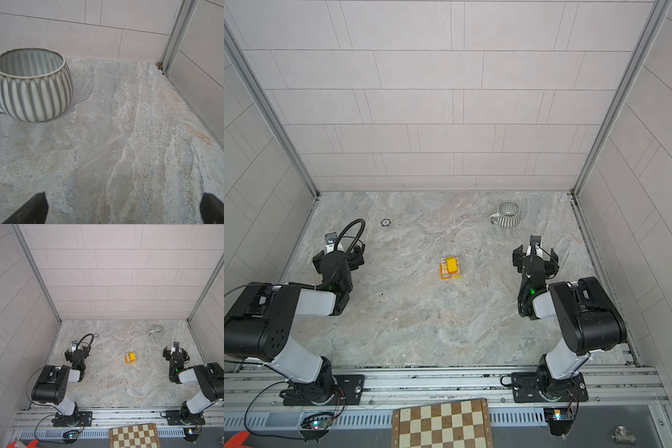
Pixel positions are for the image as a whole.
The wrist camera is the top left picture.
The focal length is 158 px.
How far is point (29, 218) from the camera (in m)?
0.077
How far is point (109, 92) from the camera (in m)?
0.330
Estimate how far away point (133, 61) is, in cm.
48.8
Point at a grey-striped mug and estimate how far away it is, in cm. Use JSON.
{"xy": [32, 85], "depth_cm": 18.8}
